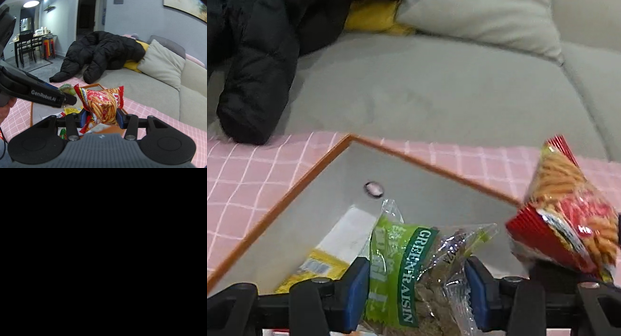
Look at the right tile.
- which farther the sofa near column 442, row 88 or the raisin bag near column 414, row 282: sofa
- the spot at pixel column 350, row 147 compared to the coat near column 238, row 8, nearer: spot at pixel column 350, row 147
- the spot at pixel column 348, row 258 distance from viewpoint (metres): 0.383
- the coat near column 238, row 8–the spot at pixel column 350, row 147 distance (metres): 0.376
